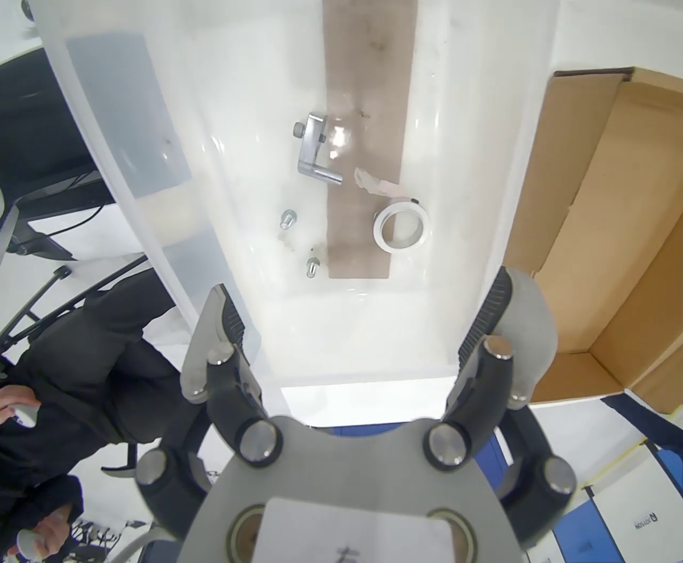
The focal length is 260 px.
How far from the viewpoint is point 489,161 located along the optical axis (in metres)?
0.204

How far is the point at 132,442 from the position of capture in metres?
0.737

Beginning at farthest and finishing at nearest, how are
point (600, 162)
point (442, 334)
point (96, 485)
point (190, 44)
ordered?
point (96, 485), point (442, 334), point (600, 162), point (190, 44)

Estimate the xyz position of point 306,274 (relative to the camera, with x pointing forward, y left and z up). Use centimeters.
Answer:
(24.8, 4.2, -0.8)

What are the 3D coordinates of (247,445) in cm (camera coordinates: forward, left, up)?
(5.5, 2.4, -4.1)

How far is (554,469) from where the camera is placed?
0.203 ft

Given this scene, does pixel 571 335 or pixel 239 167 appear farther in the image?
pixel 571 335

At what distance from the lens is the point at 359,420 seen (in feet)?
1.424

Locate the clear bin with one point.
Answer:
[160,255]

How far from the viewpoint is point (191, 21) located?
14.6cm

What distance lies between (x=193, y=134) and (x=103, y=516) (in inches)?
229.33

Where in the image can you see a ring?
(400, 226)

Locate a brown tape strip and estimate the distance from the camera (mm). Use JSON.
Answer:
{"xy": [367, 107], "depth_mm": 179}

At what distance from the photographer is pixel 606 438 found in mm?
2311

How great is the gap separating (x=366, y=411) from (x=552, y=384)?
0.264 meters

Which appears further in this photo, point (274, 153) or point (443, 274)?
point (443, 274)

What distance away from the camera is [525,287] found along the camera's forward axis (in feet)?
0.299

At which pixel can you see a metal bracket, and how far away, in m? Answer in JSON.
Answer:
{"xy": [315, 151], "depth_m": 0.176}

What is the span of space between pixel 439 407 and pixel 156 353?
894mm

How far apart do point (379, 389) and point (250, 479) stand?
362 mm

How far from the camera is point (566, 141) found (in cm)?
16.9
